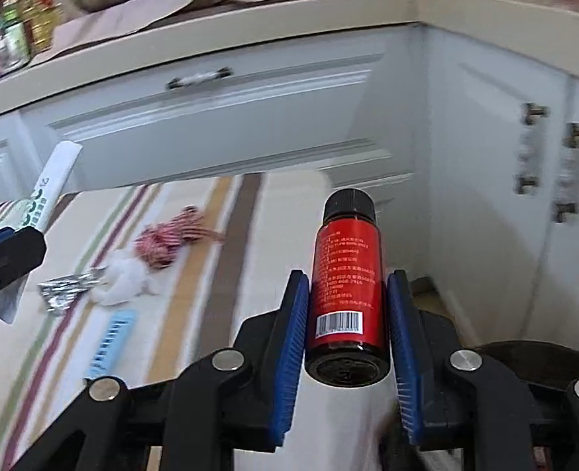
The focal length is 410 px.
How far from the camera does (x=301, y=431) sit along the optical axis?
21.7cm

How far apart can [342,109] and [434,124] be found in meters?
0.184

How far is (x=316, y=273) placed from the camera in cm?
12.5

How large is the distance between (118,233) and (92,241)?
34 mm

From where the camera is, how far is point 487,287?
0.655 metres

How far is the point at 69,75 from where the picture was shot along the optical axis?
62.8 centimetres

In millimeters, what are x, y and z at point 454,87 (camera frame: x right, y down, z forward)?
(274, -245, 612)

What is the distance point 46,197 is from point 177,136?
59.3 centimetres

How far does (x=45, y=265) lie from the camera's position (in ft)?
1.313

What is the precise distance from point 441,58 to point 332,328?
0.666m

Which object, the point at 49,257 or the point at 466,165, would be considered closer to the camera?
the point at 49,257

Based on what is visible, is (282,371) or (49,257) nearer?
(282,371)

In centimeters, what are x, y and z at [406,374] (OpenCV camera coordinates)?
(2.3, 3.0, 8.0)

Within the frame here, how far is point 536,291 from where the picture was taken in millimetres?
491

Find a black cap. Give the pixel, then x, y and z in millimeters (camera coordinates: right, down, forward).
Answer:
[349,204], at (21, -11, 140)

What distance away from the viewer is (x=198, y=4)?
0.647 metres

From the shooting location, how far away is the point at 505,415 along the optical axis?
2.37 inches

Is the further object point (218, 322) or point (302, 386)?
point (218, 322)
